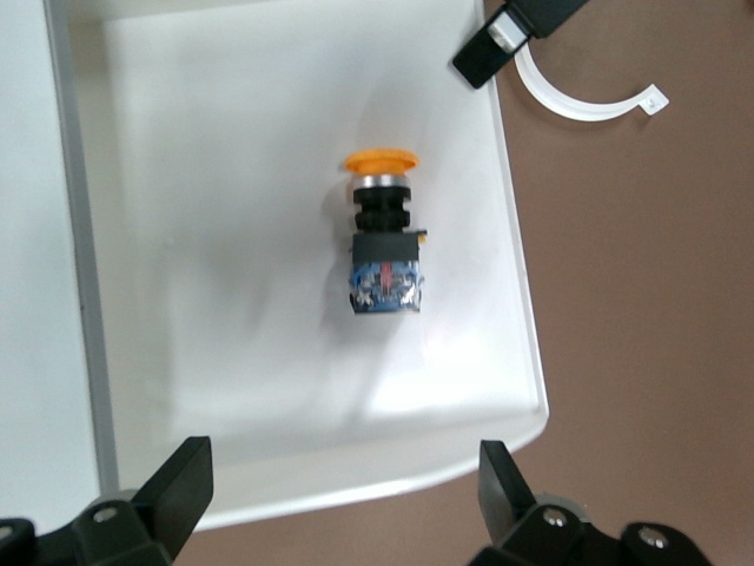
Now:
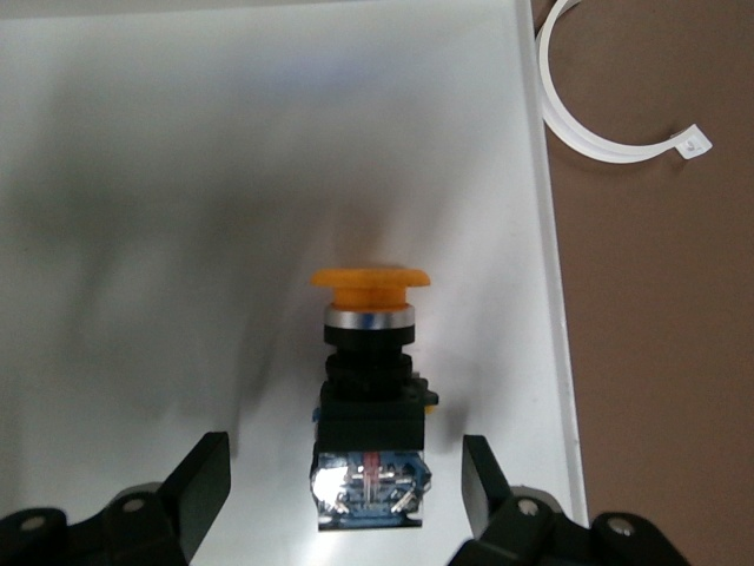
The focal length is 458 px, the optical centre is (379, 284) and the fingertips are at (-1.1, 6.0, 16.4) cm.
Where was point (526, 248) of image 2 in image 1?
[486, 149]
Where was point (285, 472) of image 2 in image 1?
[330, 301]
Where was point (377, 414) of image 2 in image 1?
[388, 237]
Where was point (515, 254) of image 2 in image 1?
[479, 154]
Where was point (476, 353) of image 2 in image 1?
[455, 218]
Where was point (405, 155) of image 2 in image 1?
[403, 90]
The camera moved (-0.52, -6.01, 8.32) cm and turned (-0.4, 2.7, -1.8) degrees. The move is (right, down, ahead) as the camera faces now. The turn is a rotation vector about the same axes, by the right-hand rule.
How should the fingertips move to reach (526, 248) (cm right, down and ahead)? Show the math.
Same point in image 1: (486, 149)
Lens distortion: small
With the camera's turn undone = (486, 149) rotated by (0.4, -2.7, 1.8) degrees = (468, 150)
Parallax in y = 150 - 248 = -98 px
Pixels from centre = 150 - 284 = -134 px
Depth = (focal length * move down - pixels from centre * move ahead) / parallax = (458 * (-6.01) - (-134) * 8.32) / (-98) = (-2752.58 - (-1114.88)) / (-98) = -1637.7 / (-98) = 16.7 cm
Right of the camera = (x - centre x) * depth / focal length = (526 - 379) * 16.7 / 458 = 5.4 cm
Down from the camera = (y - centre y) * depth / focal length = (248 - 284) * 16.7 / 458 = -1.3 cm
Offset = (right, down, depth) - fingertips = (5.4, -1.3, 16.7) - (-1.1, 6.0, 16.4) = (6.5, -7.3, 0.3) cm
Would the fingertips close on that exact spot? no
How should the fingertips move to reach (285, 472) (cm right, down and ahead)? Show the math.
Same point in image 1: (330, 301)
Lens distortion: small
With the camera's turn undone = (330, 301) rotated by (0.4, -2.7, 1.8) degrees = (308, 296)
Parallax in y = 296 - 472 = -176 px
Pixels from centre = 296 - 284 = 12 px
Depth = (focal length * move down - pixels from centre * move ahead) / parallax = (458 * (-6.01) - 12 * 8.32) / (-176) = (-2752.58 - 99.84) / (-176) = -2852.42 / (-176) = 16.2 cm
Right of the camera = (x - centre x) * depth / focal length = (285 - 379) * 16.2 / 458 = -3.3 cm
Down from the camera = (y - centre y) * depth / focal length = (472 - 284) * 16.2 / 458 = 6.6 cm
Offset = (right, down, depth) - fingertips = (-3.3, 6.6, 16.2) - (-1.1, 6.0, 16.4) = (-2.2, 0.6, -0.2) cm
Would the fingertips close on that exact spot? maybe
